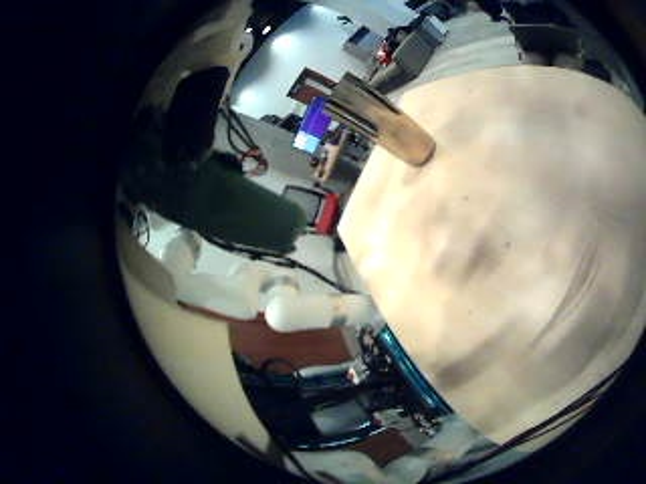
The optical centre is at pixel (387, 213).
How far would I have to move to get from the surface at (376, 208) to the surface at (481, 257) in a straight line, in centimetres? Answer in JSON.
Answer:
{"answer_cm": 35.4}
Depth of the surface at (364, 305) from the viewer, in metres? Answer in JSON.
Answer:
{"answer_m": 0.390}
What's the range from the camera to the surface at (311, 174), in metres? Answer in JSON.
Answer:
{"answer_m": 2.127}
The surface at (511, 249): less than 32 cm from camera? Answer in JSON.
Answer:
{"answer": true}
